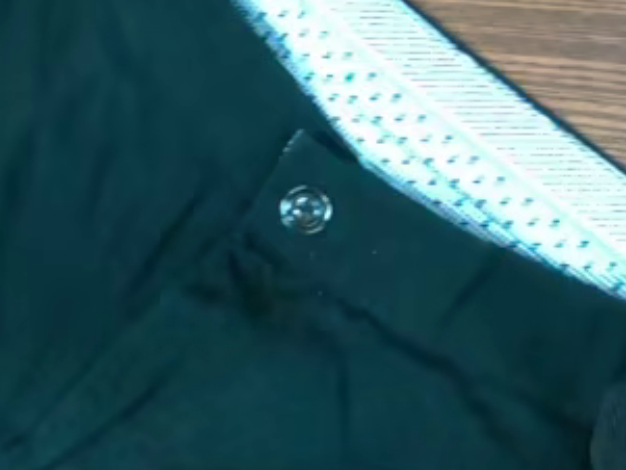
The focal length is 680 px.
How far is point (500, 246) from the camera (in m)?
0.207
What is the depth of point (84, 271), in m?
0.240
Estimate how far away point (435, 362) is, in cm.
21.3
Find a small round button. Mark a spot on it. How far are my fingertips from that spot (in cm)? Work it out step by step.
Where the fingertips would meet: at (285, 417), depth ≈ 9.5 cm
Small round button: at (304, 206), depth ≈ 21.9 cm
Forward = object depth - fingertip depth = 21.9 - 9.5 = 12.4 cm
Right of the fingertips ≈ 0.6 cm
Down from the fingertips ≈ -2.3 cm
Distance = √(forward² + right² + down²) = √(12.4² + 0.6² + (-2.3)²) = 12.6 cm
